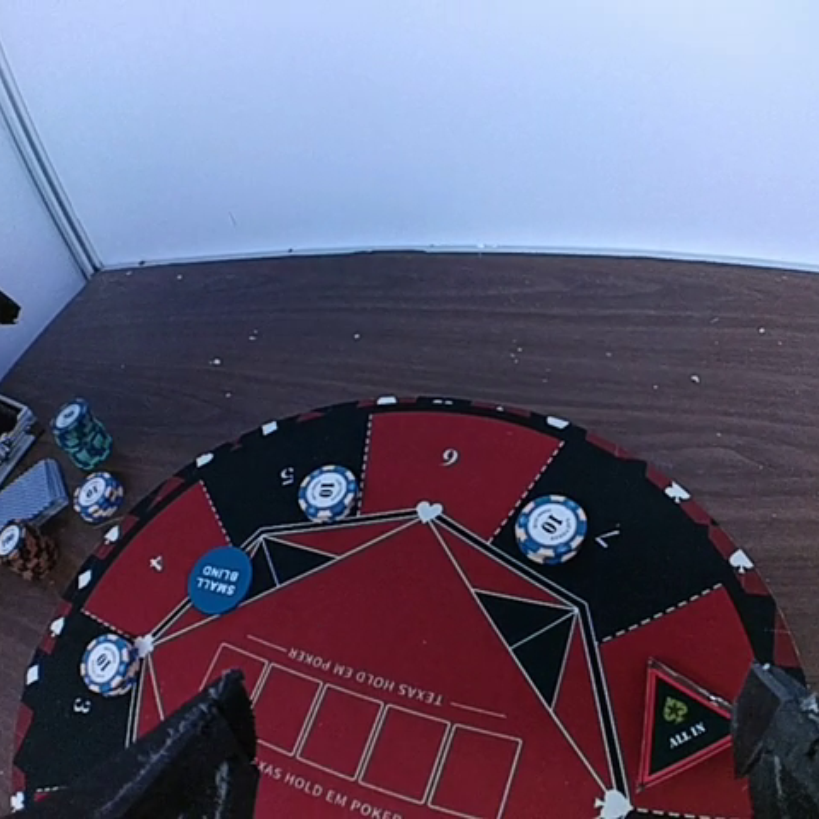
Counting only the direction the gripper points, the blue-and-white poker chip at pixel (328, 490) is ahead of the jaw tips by 0.248 m.
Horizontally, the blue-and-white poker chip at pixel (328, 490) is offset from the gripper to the left.
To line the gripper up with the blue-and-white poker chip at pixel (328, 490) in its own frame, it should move 0.107 m left and 0.110 m down.
